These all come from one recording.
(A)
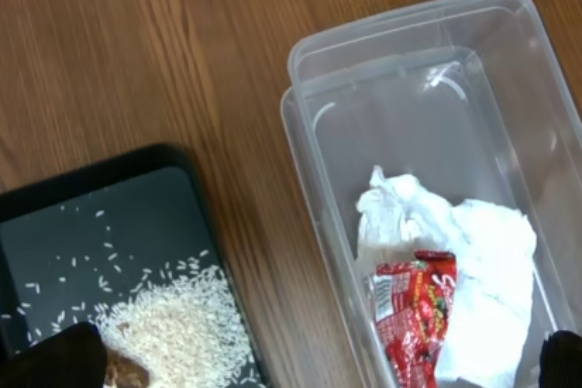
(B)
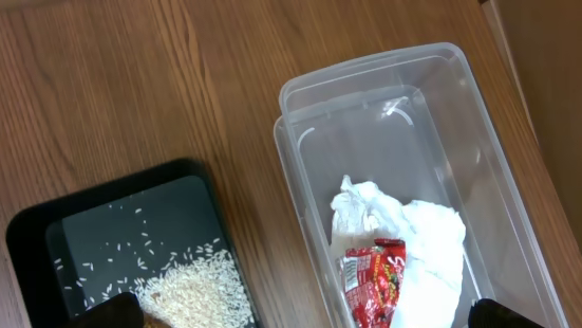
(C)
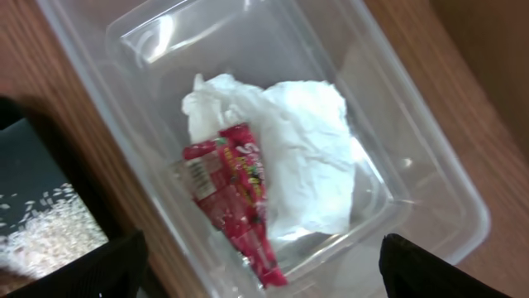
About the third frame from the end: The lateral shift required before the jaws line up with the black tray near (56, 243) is 0.21m left.
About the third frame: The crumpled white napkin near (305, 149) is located 0.17m from the end effector's fingertips.
